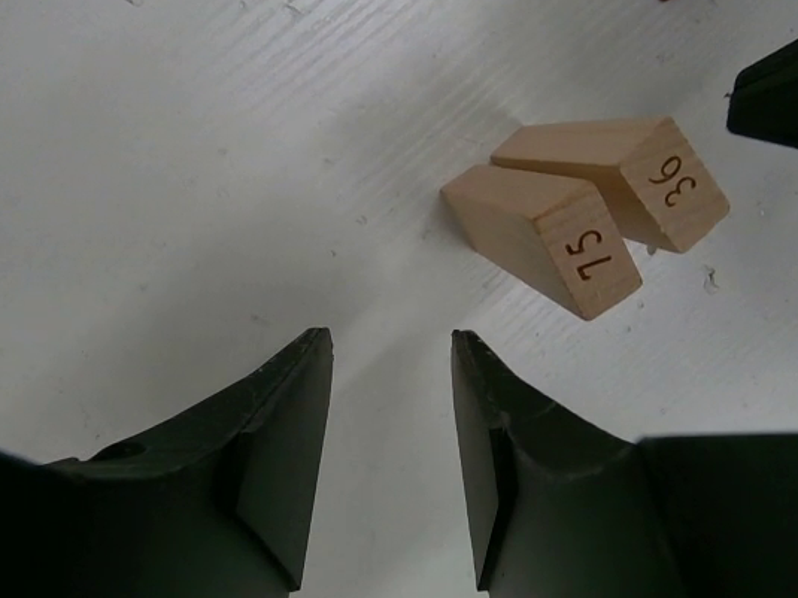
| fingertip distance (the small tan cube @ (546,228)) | 5.7 centimetres |
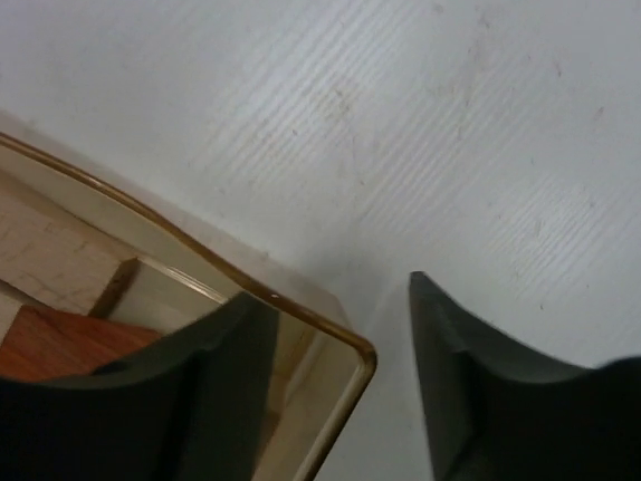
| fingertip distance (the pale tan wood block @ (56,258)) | 9.0 centimetres |
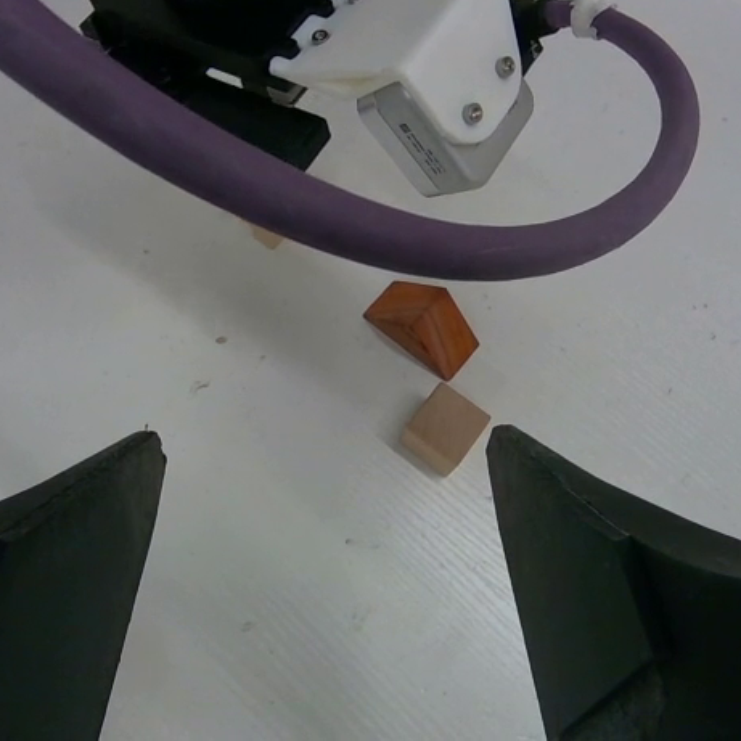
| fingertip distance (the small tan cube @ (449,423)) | 15.8 centimetres |
